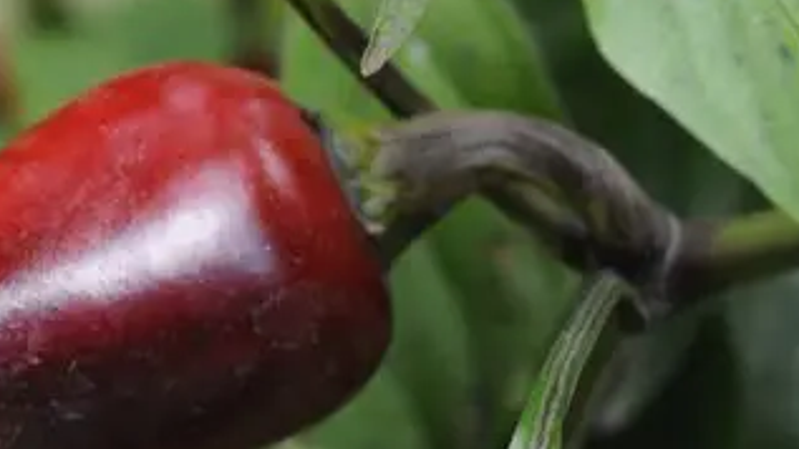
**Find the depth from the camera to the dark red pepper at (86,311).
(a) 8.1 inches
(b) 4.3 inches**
a

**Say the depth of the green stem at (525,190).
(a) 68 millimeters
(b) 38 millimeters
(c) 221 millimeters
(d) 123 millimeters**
c

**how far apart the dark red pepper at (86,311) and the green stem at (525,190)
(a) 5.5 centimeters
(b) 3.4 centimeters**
b

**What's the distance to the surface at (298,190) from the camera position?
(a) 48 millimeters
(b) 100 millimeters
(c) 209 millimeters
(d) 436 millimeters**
c

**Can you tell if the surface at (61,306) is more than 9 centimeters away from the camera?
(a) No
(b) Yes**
b

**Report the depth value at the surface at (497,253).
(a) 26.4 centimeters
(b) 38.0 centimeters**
a

